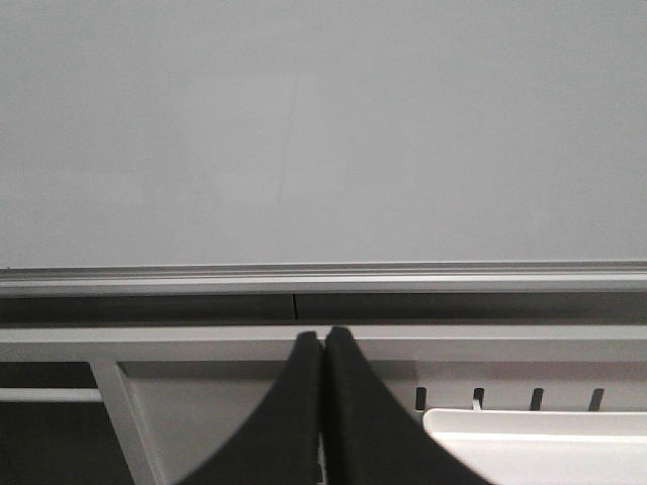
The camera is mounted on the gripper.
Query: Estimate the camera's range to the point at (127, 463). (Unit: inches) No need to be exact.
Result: 16 inches
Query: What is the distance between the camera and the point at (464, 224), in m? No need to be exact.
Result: 0.29 metres
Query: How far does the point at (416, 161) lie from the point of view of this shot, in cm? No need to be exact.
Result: 27 centimetres
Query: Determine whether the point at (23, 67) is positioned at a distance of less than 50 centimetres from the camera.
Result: Yes
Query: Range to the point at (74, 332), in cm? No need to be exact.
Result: 35 centimetres
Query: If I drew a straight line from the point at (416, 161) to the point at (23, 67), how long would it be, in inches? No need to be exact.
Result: 8 inches
